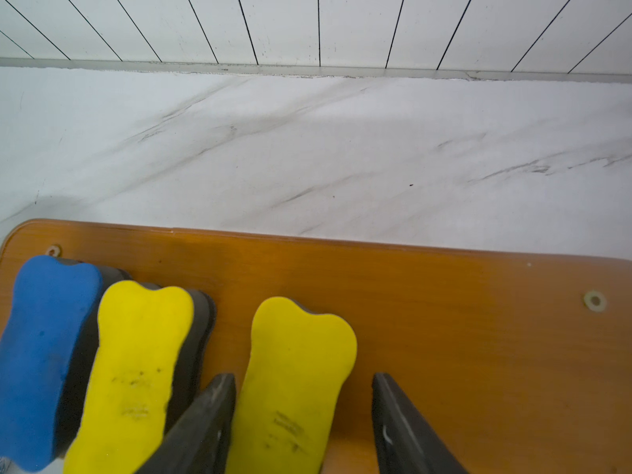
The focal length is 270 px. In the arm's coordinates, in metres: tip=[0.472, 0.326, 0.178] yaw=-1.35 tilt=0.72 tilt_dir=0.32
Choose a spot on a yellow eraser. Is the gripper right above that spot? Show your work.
Yellow eraser: pixel (280, 451)
Where the gripper would land: (304, 388)
Gap right in the image ≈ -0.006 m
Gap up in the image ≈ -0.011 m
Image right, in the arm's axes = (cos(yaw), sin(yaw)) = (cos(-1.35), sin(-1.35)) = (0.219, -0.976)
Image up, in the arm's axes = (-sin(yaw), cos(yaw)) = (0.976, 0.219)
Move = gap right × image right + gap up × image up = -0.006 × (0.219, -0.976) + (-0.011) × (0.976, 0.219) = (-0.012, 0.003) m
Goal = tip + move = (0.472, 0.326) + (-0.012, 0.003) = (0.460, 0.329) m
Distance to move = √((-0.012)² + 0.003²) = 0.012 m
Lined up (within 0.02 m)? 0.012 < 0.02, so yes
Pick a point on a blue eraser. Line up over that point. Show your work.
Blue eraser: pixel (25, 418)
Where the gripper would land: (304, 388)
Gap right in the image ≈ -0.103 m
Gap up in the image ≈ -0.012 m
Image right, in the arm's axes = (cos(yaw), sin(yaw)) = (cos(-1.35), sin(-1.35)) = (0.219, -0.976)
Image up, in the arm's axes = (-sin(yaw), cos(yaw)) = (0.976, 0.219)
Move = gap right × image right + gap up × image up = -0.103 × (0.219, -0.976) + (-0.012) × (0.976, 0.219) = (-0.034, 0.098) m
Goal = tip + move = (0.472, 0.326) + (-0.034, 0.098) = (0.438, 0.424) m
Distance to move = √((-0.034)² + 0.098²) = 0.104 m
Already lined up (within 0.02 m)? 0.104 ≥ 0.02, so no
